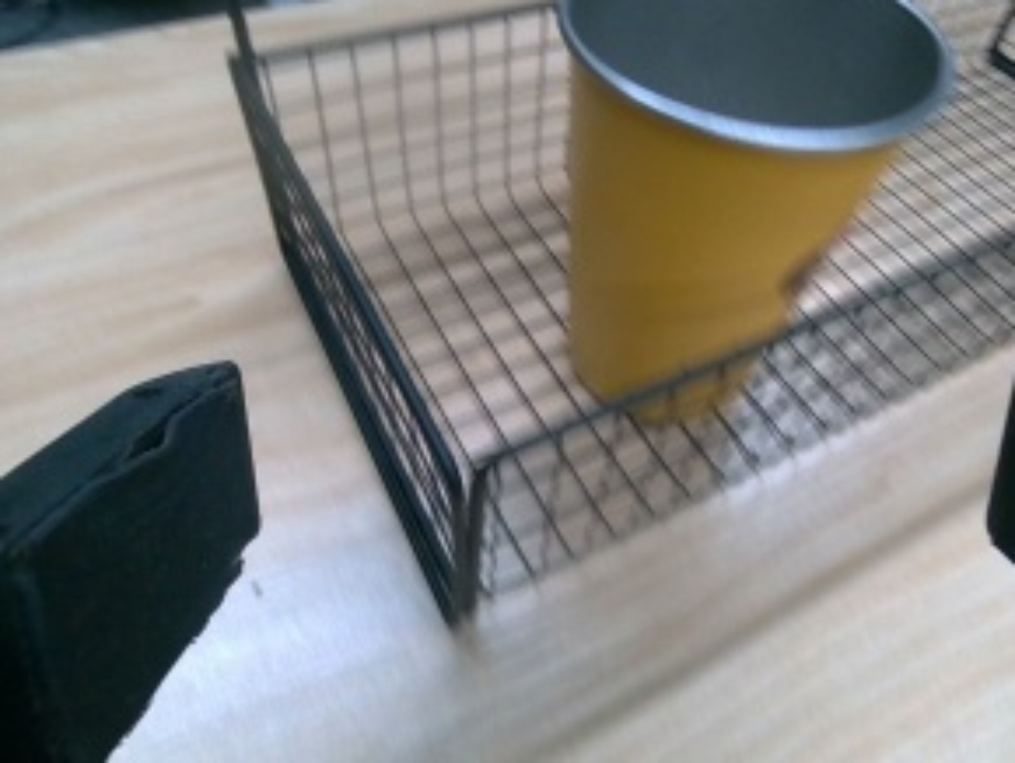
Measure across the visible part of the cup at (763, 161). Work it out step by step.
Actual size ≈ 7.0 cm
Edge pixels: (567, 169), (896, 156)
Size in the image = √((896 − 567)² + (169 − 156)²) = 329 px
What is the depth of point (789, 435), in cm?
23.4
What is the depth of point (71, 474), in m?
0.063
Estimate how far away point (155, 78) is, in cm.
32.5
